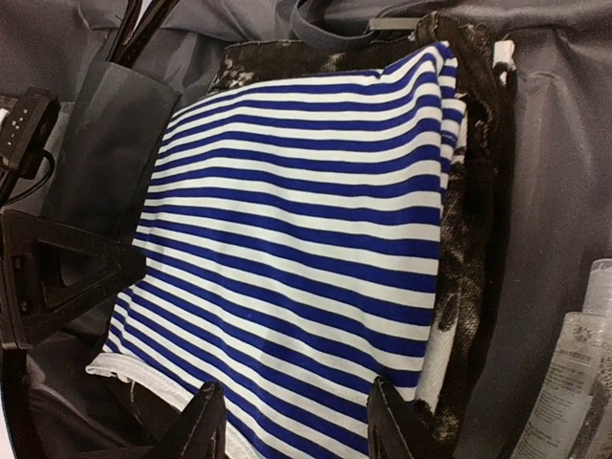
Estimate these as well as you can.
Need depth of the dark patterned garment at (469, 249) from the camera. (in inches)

3.9 inches

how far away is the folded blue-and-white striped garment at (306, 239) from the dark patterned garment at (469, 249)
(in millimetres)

59 millimetres

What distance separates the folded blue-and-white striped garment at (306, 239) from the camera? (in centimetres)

12.3 centimetres

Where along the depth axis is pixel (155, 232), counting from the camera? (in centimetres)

18.5 centimetres

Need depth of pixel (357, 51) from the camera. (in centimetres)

15.4 centimetres

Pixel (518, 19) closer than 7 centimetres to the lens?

nope

